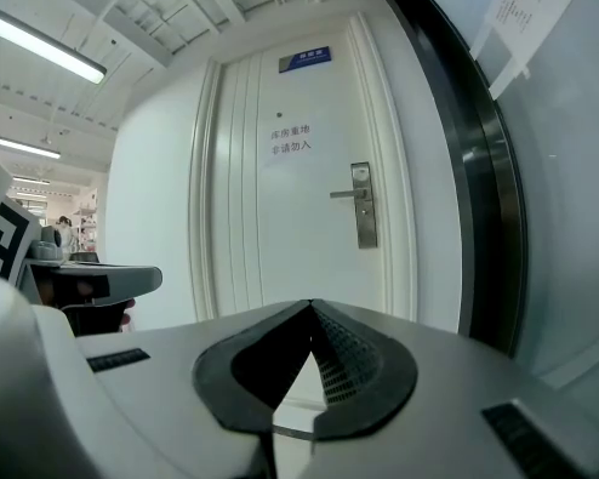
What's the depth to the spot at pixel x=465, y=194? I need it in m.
0.475 metres.
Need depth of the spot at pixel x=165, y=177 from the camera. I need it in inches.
37.9 inches.
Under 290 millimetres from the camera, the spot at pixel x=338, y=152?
No.
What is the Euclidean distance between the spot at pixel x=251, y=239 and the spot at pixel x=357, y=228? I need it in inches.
18.3 inches.
